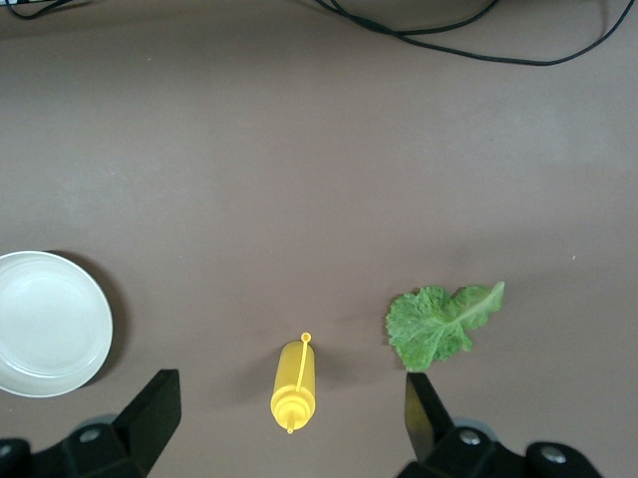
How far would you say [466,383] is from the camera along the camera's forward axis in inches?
22.21

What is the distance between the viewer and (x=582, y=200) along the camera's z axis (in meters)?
0.546

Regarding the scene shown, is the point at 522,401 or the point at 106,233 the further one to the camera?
the point at 522,401

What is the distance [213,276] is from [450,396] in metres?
0.385

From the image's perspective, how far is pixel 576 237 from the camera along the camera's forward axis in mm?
551

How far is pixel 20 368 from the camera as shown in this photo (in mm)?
526

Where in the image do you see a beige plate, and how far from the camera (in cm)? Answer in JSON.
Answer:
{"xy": [45, 325], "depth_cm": 52.4}

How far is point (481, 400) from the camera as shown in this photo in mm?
567

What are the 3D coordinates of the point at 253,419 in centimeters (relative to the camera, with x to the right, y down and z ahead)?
(-9.9, 26.0, 55.6)

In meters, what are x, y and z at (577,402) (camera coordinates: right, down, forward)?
(0.384, 0.244, 0.574)

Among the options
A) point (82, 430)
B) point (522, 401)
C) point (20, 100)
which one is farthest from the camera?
point (522, 401)

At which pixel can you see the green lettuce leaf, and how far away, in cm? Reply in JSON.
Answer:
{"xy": [438, 322], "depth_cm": 53.0}

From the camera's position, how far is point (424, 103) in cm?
52.4

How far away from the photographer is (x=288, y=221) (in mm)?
531

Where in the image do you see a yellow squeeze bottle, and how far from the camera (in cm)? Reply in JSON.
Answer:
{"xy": [293, 387], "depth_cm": 41.5}

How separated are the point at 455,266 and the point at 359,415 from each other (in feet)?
0.847

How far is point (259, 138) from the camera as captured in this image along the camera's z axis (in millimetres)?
519

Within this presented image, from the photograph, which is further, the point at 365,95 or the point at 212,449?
the point at 212,449

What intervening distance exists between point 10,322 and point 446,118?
65.8 cm

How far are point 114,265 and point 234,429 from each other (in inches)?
11.41
